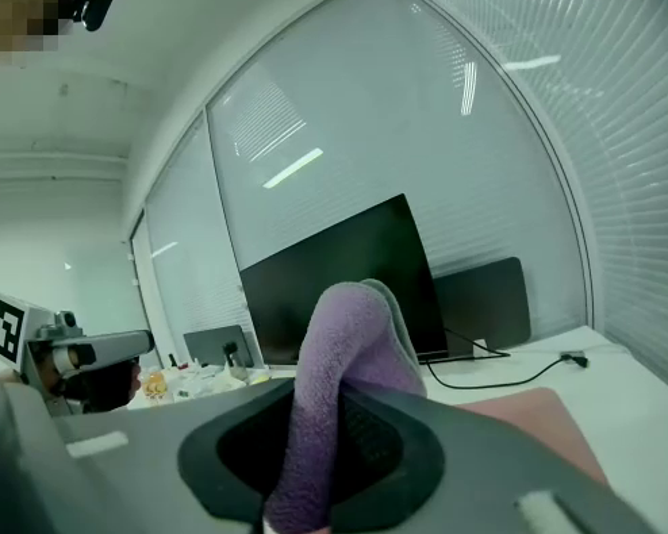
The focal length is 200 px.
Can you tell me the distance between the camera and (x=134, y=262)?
2073mm

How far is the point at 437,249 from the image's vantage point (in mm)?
605

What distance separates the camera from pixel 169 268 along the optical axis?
4.693ft

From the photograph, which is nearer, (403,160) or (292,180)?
(403,160)

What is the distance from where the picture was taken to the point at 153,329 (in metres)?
1.951

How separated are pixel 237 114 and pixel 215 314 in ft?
3.886

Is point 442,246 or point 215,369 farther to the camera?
point 215,369

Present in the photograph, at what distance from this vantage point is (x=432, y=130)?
0.563 meters

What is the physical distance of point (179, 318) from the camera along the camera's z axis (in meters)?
1.448

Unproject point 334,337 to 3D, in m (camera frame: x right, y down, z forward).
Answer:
(0.000, 0.032, 0.091)

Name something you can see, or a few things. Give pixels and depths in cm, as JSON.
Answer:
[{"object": "cloth", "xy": [334, 391], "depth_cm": 8.7}]

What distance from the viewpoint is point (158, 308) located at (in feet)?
5.541

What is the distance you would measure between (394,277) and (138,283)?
3141 mm

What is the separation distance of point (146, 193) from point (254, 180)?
1660 millimetres

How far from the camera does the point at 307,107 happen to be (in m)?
0.738

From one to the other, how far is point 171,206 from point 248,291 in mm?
1274

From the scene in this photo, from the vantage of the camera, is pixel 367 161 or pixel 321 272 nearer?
pixel 321 272

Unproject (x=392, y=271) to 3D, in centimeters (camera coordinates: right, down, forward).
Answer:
(13.8, 0.9, 47.5)
